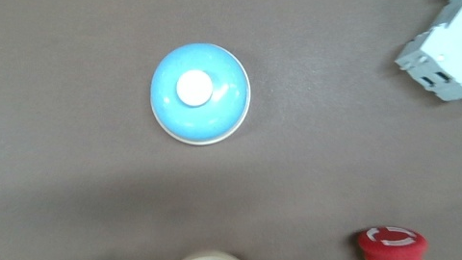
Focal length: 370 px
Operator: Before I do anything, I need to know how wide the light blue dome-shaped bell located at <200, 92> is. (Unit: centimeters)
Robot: 5.8
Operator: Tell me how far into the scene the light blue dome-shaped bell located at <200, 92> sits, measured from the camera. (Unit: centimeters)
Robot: 20.5
